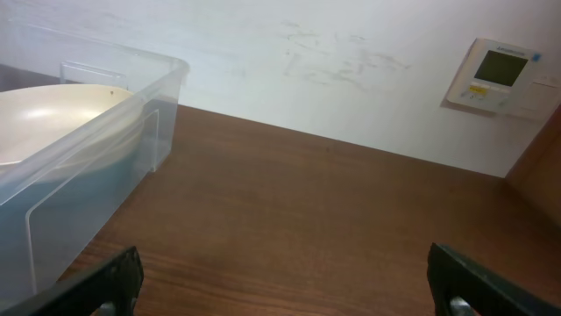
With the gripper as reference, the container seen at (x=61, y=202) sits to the left.
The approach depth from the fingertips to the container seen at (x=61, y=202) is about 0.109 m.
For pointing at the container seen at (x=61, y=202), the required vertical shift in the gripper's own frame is down.
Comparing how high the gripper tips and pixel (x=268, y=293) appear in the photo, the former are higher.
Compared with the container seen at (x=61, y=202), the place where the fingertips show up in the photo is lower.
